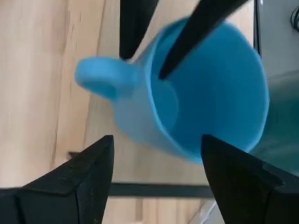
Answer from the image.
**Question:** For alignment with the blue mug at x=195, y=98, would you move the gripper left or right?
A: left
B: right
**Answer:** B

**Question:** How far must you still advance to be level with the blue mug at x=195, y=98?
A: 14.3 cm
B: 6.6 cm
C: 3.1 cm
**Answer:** B

